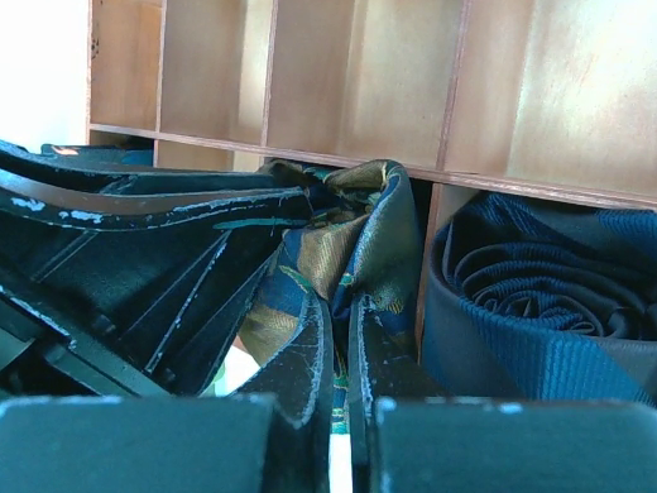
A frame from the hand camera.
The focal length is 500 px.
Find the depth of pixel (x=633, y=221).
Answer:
About 10.9 centimeters.
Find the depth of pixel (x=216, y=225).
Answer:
About 14.4 centimeters.
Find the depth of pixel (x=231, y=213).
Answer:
About 14.6 centimeters.
